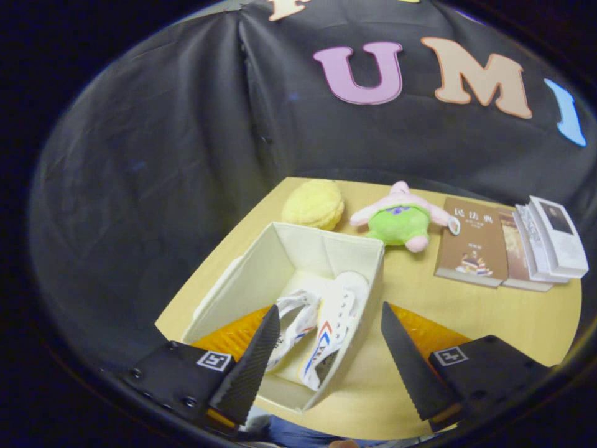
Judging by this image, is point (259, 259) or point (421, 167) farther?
point (421, 167)

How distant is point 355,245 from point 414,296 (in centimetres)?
19.5

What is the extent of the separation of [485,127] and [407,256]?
1.890ft

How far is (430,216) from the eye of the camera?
0.372 meters

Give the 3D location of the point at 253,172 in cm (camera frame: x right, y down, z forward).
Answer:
(-20.8, -26.5, 87.6)

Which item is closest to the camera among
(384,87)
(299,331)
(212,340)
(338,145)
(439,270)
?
(212,340)

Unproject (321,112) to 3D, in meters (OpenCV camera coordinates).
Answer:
(0.072, -0.512, 0.699)

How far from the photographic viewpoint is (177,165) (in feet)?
2.176

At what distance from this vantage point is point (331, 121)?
708 mm

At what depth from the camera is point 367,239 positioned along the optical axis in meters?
0.262

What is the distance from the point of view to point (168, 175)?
2.118ft

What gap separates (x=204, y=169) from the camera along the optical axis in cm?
73.9

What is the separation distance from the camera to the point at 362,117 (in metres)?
0.633

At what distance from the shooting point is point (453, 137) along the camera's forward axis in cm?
48.0

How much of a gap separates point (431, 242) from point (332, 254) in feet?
0.878

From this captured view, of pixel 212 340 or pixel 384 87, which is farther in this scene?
pixel 384 87

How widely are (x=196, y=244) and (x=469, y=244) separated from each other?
0.906 meters

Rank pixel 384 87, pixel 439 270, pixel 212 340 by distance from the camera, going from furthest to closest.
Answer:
pixel 384 87
pixel 439 270
pixel 212 340

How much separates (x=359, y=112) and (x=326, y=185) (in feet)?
1.264

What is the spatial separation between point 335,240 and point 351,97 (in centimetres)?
65.0

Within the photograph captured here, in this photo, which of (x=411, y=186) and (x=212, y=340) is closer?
(x=212, y=340)

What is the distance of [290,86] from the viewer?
0.666m

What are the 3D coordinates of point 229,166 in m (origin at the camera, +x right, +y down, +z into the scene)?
(-0.304, -0.280, 0.812)
